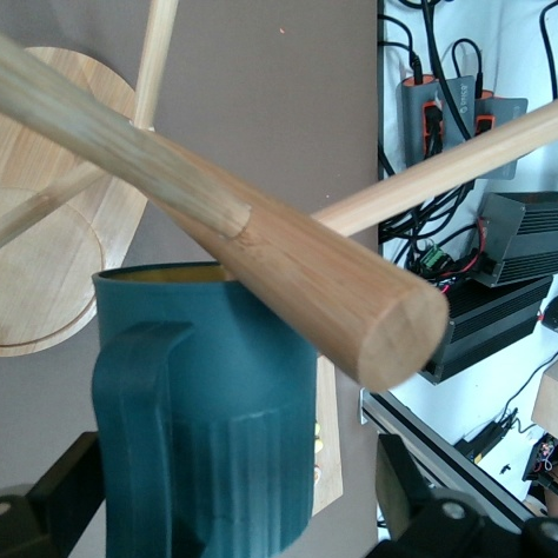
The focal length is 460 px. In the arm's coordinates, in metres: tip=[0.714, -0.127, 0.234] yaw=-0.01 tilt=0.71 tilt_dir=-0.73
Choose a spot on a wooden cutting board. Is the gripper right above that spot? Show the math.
Wooden cutting board: at (26, 299)
Spot straight below the gripper: (241, 460)
Gap right in the image ≈ -0.048 m
Gap up in the image ≈ -0.033 m (as if seen from straight overhead; perspective puts the point's pixel above the landing spot)
Image right, in the arm's axes = (cos(yaw), sin(yaw)) = (cos(-0.01), sin(-0.01)) = (1.000, -0.010)
Image up, in the arm's axes = (-sin(yaw), cos(yaw)) = (0.010, 1.000)
Move = gap right × image right + gap up × image up = -0.048 × (1.000, -0.010) + (-0.033) × (0.010, 1.000) = (-0.048, -0.033) m
Goal = tip + move = (0.714, -0.127) + (-0.048, -0.033) = (0.666, -0.160) m
Length of the move = √((-0.048)² + (-0.033)²) = 0.058 m
Lined up (within 0.02 m)? 0.058 ≥ 0.02, so no
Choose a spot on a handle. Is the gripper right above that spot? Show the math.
Handle: at (131, 383)
Spot straight below the gripper: (241, 460)
Gap right in the image ≈ -0.033 m
Gap up in the image ≈ 0.062 m
Image right, in the arm's axes = (cos(yaw), sin(yaw)) = (cos(-0.01), sin(-0.01)) = (1.000, -0.010)
Image up, in the arm's axes = (-sin(yaw), cos(yaw)) = (0.010, 1.000)
Move = gap right × image right + gap up × image up = -0.033 × (1.000, -0.010) + 0.062 × (0.010, 1.000) = (-0.032, 0.062) m
Goal = tip + move = (0.714, -0.127) + (-0.032, 0.062) = (0.682, -0.065) m
Length of the move = √((-0.032)² + 0.062²) = 0.070 m
Lined up (within 0.02 m)? 0.070 ≥ 0.02, so no
